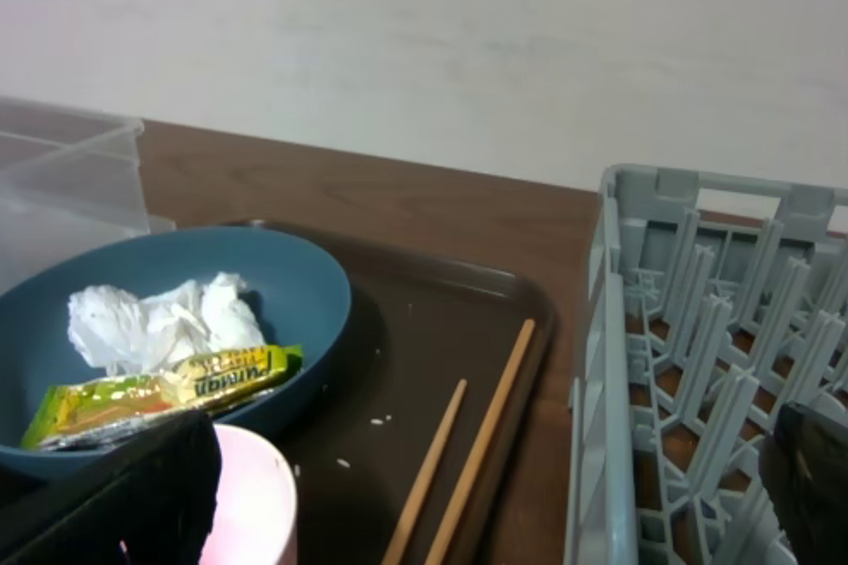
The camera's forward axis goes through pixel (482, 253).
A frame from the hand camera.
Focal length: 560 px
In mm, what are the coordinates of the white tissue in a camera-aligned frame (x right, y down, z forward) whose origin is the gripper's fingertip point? (-209, 14, 237)
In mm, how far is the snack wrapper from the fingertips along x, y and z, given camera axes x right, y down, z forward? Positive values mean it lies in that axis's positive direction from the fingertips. (-196, 46, 184)
